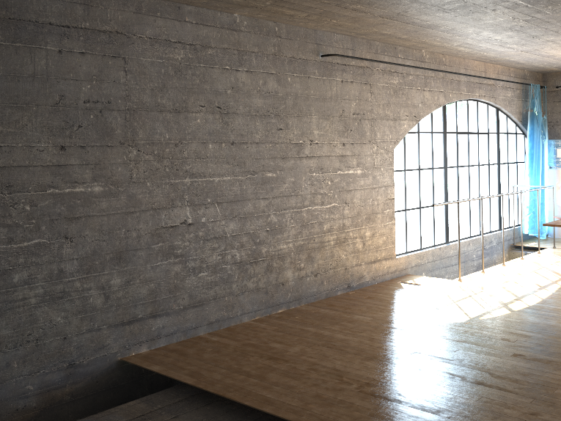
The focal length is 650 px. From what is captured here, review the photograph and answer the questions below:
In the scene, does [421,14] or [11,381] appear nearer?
[11,381]

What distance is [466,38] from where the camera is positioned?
6586 mm

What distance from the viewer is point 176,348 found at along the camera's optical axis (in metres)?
4.74

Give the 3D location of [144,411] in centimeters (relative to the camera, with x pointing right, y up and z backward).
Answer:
(-78, -114, -382)

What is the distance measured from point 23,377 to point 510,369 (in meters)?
3.00

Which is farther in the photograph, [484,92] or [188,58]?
[484,92]

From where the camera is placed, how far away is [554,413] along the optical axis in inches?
139

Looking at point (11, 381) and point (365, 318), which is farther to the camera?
point (365, 318)

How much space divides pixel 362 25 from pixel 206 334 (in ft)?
9.85

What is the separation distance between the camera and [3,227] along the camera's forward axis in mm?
3841

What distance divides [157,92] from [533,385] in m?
3.09

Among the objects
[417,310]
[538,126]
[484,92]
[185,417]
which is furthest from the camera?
[538,126]

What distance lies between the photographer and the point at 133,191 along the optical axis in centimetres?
451

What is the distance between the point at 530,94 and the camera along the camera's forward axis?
31.2 feet

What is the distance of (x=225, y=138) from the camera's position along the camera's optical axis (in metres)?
5.13

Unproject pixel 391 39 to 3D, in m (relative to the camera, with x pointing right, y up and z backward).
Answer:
(1.15, 1.76, -6.53)

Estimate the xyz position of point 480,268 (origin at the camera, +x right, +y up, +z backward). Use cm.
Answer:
(261, -74, -861)

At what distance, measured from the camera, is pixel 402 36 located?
637 cm

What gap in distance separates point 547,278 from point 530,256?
140cm

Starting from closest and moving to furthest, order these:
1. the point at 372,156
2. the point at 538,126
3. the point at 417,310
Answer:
the point at 417,310 → the point at 372,156 → the point at 538,126

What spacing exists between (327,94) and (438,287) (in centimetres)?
223

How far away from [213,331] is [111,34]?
2372mm

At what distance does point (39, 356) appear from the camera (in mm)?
4075
